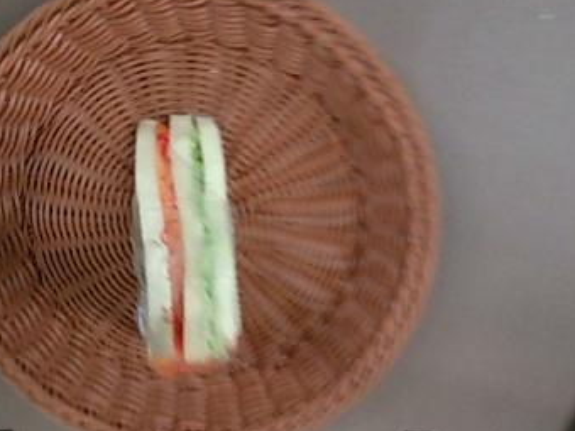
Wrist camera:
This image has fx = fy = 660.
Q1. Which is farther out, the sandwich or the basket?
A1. basket

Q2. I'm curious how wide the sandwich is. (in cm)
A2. 5.4

